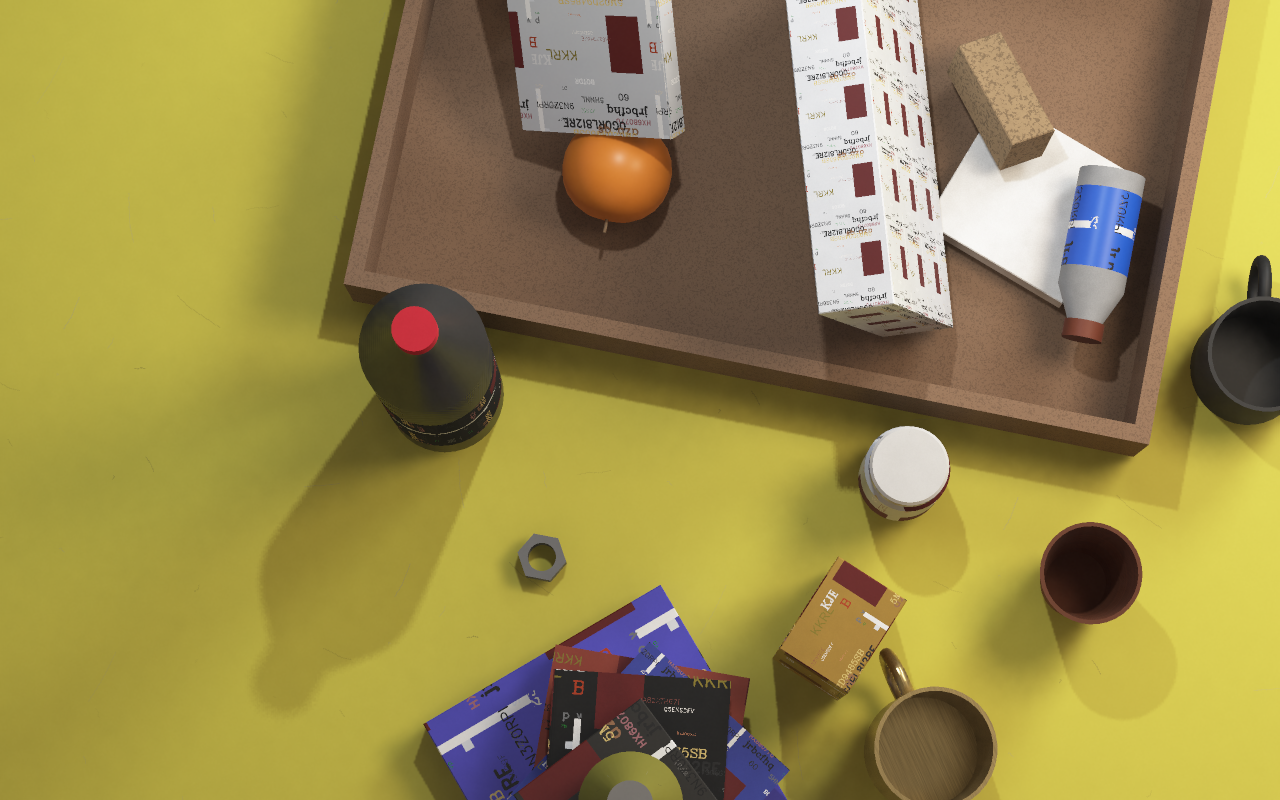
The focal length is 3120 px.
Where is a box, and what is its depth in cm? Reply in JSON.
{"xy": [839, 629], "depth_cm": 220.0}
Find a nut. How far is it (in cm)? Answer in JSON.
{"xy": [533, 544], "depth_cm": 232.1}
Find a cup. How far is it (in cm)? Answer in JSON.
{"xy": [1090, 573], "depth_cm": 232.9}
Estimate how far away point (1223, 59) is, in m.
2.387
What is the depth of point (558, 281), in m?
2.362
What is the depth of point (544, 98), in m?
2.309
